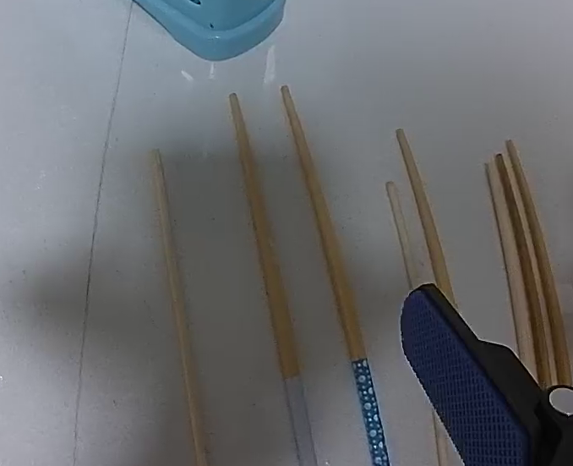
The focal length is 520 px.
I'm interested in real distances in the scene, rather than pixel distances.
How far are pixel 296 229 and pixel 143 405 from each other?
0.120 m

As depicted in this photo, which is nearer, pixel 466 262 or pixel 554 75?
pixel 466 262

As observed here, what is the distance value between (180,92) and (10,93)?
0.348ft

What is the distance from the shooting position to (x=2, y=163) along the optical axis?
0.851ft

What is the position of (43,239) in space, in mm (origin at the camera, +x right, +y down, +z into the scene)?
(-125, 6, 250)

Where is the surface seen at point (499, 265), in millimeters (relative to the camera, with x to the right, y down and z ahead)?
(128, 23, 295)

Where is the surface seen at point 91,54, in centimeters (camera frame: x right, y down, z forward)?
(-12.1, -11.1, 29.5)

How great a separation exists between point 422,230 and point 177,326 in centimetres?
14.6

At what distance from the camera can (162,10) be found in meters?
0.295

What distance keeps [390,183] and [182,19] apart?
0.523ft

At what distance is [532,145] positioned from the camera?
335 millimetres

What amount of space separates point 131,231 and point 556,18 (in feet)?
1.321

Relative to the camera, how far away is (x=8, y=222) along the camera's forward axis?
24.9 cm

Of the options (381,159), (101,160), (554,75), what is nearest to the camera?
(101,160)

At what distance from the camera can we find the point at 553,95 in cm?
35.9

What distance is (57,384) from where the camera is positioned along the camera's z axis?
0.227 meters

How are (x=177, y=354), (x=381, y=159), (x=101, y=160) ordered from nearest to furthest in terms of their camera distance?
(x=177, y=354)
(x=101, y=160)
(x=381, y=159)

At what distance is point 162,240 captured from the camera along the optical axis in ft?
0.863

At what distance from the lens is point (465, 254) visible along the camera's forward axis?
29.4 centimetres

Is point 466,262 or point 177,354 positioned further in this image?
point 466,262

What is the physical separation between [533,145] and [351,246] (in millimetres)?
162

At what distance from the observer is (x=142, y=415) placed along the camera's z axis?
231 millimetres

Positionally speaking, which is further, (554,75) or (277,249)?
(554,75)
